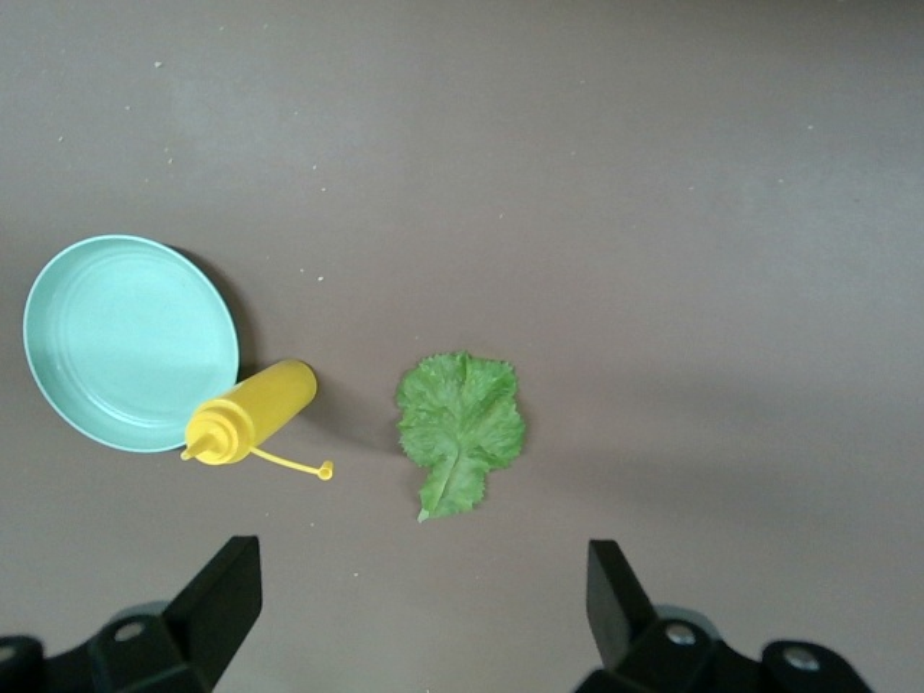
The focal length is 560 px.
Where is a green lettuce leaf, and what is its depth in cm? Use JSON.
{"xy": [464, 429], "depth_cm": 50.7}
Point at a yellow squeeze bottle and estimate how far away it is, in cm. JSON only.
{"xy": [228, 425], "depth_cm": 37.4}
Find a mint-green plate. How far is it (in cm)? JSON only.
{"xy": [130, 335], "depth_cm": 51.6}
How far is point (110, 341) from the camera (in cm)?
51.8
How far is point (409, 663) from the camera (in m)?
0.574
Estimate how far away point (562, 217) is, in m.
0.476
